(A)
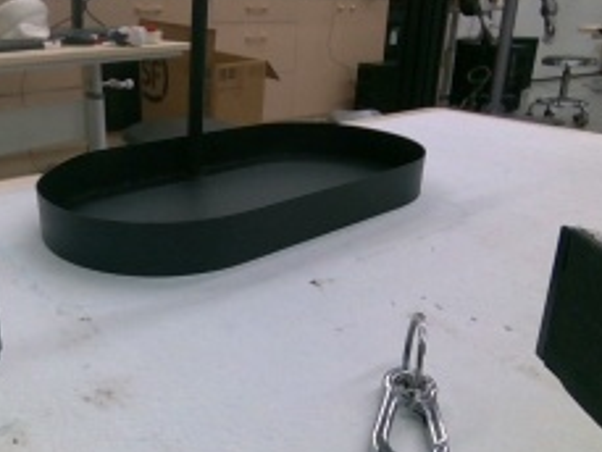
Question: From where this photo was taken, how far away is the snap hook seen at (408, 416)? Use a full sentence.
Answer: Looking through the camera, the snap hook seen at (408, 416) is about 20.7 centimeters away.

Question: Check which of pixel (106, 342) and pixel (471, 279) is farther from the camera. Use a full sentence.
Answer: Between pixel (471, 279) and pixel (106, 342), the one that lies farther from the camera is pixel (471, 279).

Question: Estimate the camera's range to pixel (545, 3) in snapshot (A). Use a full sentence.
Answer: The estimated depth of pixel (545, 3) in snapshot (A) from the camera is 383.9 centimeters.

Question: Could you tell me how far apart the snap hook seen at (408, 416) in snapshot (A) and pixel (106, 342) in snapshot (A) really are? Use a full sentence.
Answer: In the real scene, the snap hook seen at (408, 416) in snapshot (A) and pixel (106, 342) in snapshot (A) are separated by 12.1 centimeters, point to point.

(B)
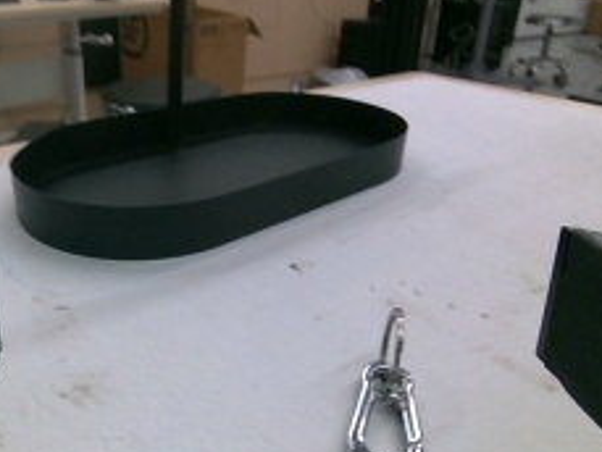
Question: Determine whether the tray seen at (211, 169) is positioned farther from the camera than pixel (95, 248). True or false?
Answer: true

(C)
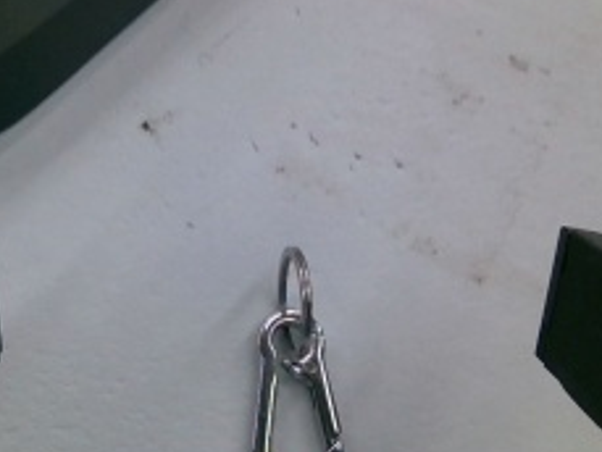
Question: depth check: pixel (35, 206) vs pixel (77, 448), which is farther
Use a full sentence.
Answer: In terms of distance to the camera, between pixel (35, 206) and pixel (77, 448) the larger belongs to pixel (35, 206).

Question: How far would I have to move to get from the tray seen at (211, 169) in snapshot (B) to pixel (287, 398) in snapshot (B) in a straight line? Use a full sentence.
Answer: From the tray seen at (211, 169) in snapshot (B) to pixel (287, 398) in snapshot (B) it is 23.2 centimeters.

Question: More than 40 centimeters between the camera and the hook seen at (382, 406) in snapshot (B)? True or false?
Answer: false

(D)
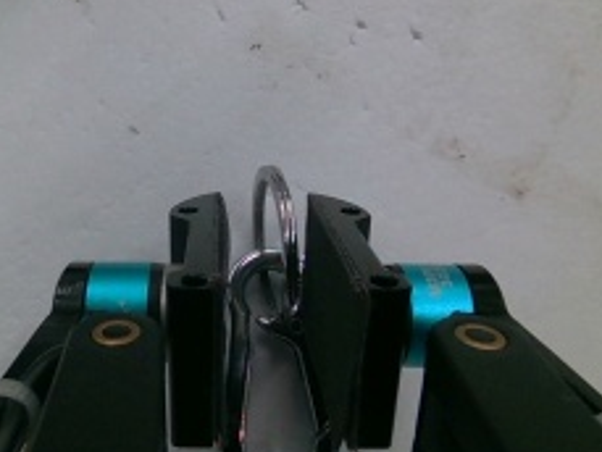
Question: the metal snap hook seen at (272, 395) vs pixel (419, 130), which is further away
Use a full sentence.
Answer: For the metal snap hook seen at (272, 395) versus pixel (419, 130), the deeper object is pixel (419, 130).

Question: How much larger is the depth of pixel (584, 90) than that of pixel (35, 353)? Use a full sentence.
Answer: Pixel (584, 90) is farther from the camera than pixel (35, 353) by 8.2 centimeters.

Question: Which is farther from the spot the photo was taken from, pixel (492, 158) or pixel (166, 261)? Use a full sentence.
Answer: Of the two, pixel (492, 158) and pixel (166, 261), the farther is pixel (492, 158).

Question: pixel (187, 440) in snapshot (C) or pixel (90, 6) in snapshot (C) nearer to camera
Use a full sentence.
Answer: Between pixel (187, 440) in snapshot (C) and pixel (90, 6) in snapshot (C), the one more in the foreground is pixel (187, 440) in snapshot (C).

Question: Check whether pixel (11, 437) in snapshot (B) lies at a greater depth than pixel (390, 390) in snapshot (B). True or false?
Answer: false

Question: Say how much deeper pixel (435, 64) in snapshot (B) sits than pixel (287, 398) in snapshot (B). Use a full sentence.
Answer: Relative to the camera, pixel (435, 64) in snapshot (B) is deeper than pixel (287, 398) in snapshot (B) by 359.3 centimeters.

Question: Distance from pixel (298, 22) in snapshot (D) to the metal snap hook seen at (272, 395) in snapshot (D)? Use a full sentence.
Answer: The straight-line distance between the metal snap hook seen at (272, 395) in snapshot (D) and pixel (298, 22) in snapshot (D) is 9.2 centimeters.

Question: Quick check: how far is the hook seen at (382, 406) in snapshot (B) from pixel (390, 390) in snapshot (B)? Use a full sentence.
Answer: A string stretched from the hook seen at (382, 406) in snapshot (B) to pixel (390, 390) in snapshot (B) would measure 0.6 centimeters.

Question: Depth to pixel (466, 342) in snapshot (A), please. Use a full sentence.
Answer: Measured from the camera, pixel (466, 342) in snapshot (A) is 25.5 centimeters away.

